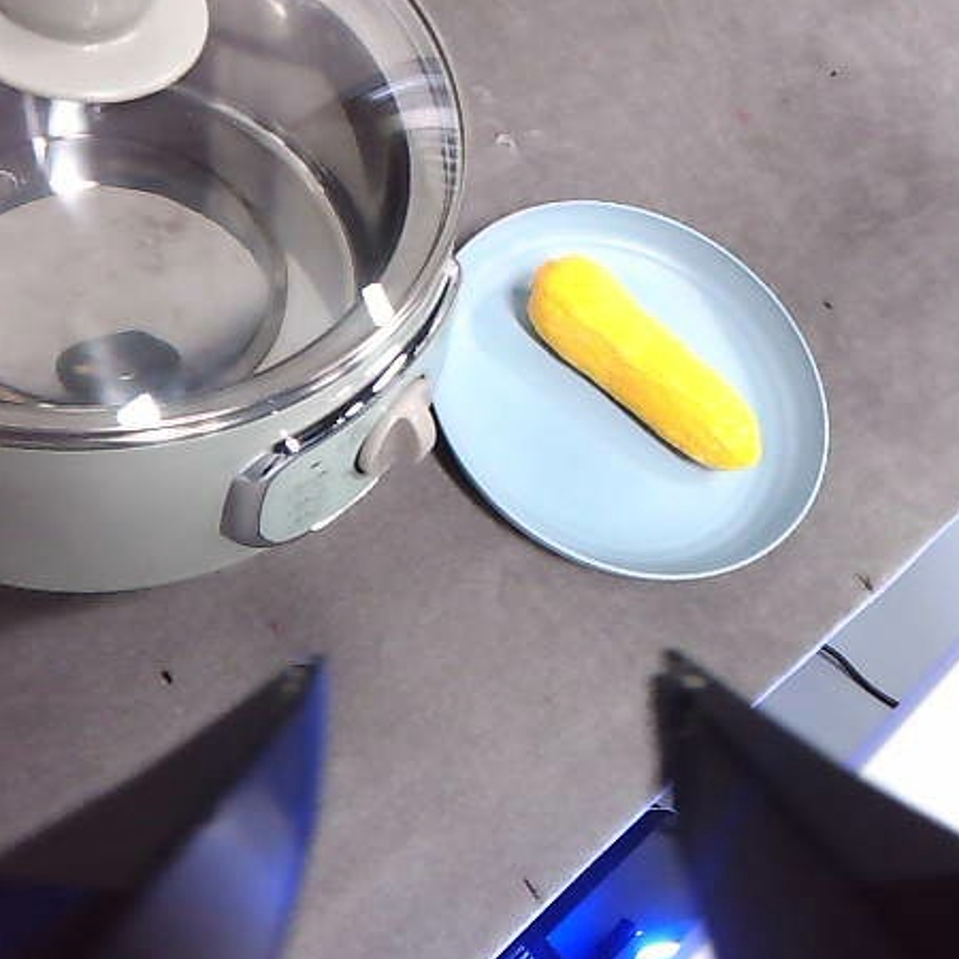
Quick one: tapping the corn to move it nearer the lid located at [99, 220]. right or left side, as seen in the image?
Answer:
Right.
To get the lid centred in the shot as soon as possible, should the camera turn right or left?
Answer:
Left.
